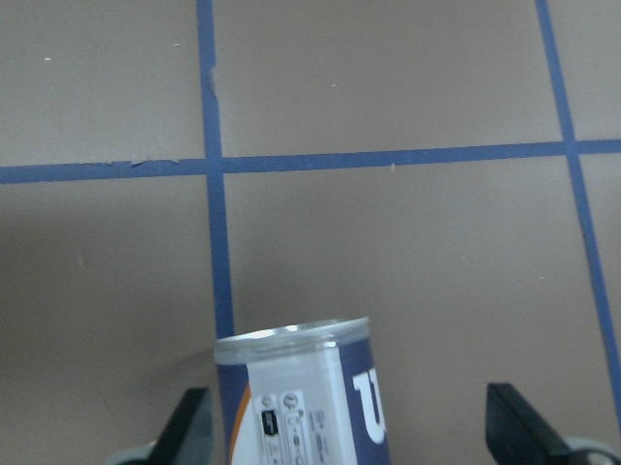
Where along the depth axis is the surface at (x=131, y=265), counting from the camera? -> 246 millimetres
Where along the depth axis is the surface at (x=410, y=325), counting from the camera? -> 266 millimetres
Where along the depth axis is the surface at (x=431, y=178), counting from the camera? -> 285 millimetres
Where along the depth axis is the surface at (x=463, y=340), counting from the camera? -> 270 millimetres
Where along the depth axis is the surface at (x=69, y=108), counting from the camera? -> 256 millimetres
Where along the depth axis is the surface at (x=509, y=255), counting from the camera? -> 285 millimetres
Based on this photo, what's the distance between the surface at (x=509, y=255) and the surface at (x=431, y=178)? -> 69 millimetres
